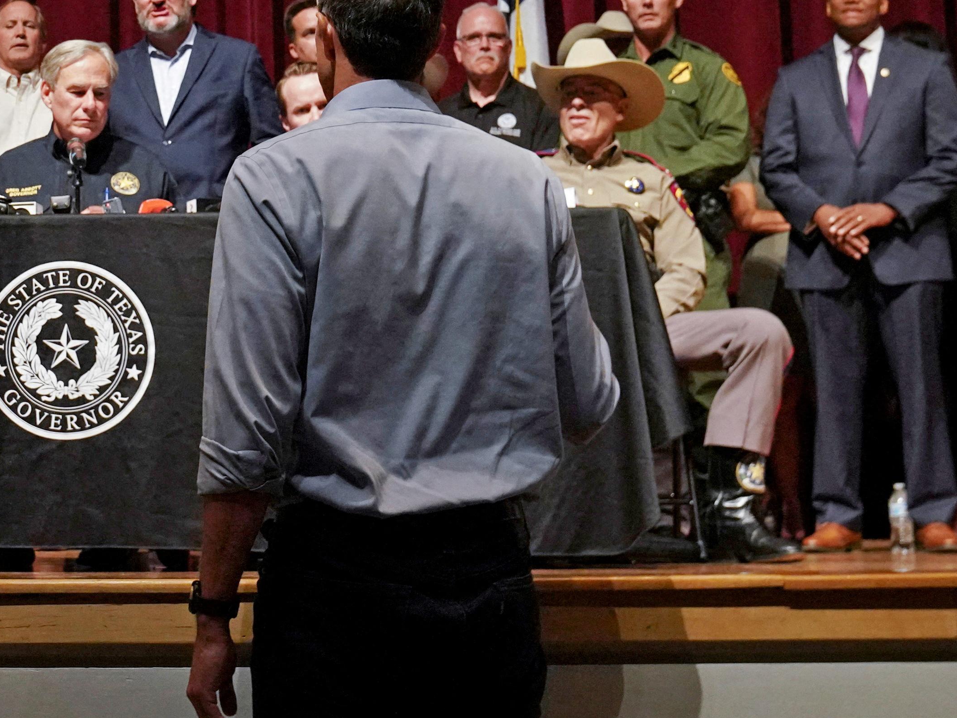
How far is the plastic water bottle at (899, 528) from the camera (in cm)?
437.9
